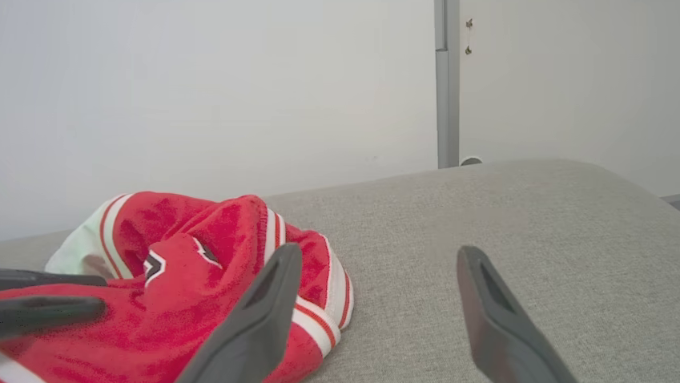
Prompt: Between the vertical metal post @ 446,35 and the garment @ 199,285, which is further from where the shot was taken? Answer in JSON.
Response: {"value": "vertical metal post"}

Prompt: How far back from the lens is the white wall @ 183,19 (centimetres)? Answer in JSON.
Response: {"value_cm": 48.5}

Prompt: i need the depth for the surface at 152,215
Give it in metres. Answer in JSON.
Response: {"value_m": 0.257}

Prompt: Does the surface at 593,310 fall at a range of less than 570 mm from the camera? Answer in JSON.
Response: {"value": true}

